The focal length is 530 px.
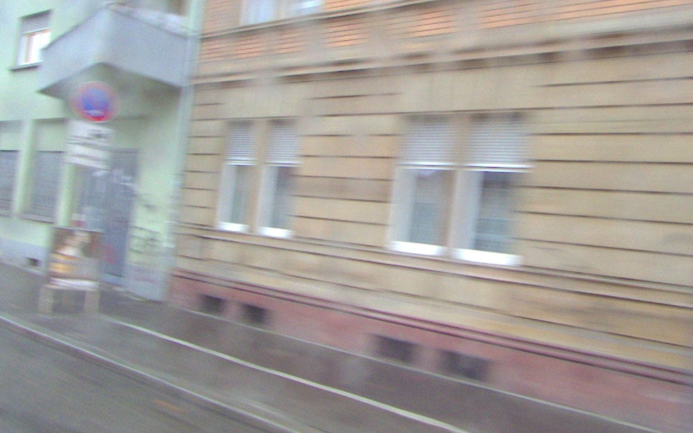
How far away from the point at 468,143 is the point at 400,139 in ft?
3.58

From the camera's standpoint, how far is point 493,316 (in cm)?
644

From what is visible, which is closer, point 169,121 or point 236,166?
point 236,166

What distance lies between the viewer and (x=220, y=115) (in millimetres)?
10172

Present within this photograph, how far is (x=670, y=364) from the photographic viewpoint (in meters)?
5.12

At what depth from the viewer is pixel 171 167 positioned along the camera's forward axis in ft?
35.9

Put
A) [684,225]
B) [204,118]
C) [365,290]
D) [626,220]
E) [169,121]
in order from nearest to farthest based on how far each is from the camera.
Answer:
[684,225] < [626,220] < [365,290] < [204,118] < [169,121]

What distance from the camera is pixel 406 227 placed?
26.2 ft

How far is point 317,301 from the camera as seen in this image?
8229mm

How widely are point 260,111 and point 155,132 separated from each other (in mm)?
3007

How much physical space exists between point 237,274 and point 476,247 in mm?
4258

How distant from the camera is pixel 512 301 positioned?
631cm

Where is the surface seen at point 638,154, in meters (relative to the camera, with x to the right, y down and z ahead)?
(3.23, -0.67, 5.62)

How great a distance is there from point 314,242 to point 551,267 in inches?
147

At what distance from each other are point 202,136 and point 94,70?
2004 millimetres

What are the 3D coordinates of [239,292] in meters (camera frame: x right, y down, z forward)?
(-1.80, 1.26, 9.28)

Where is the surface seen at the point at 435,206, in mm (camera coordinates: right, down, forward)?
(1342, -140, 7948)

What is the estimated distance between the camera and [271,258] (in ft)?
29.4

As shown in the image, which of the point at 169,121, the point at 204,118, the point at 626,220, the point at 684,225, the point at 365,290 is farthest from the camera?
the point at 169,121

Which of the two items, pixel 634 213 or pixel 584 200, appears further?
pixel 584 200

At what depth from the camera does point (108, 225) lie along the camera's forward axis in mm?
9044

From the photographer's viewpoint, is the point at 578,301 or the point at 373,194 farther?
the point at 373,194

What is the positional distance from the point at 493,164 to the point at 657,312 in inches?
106
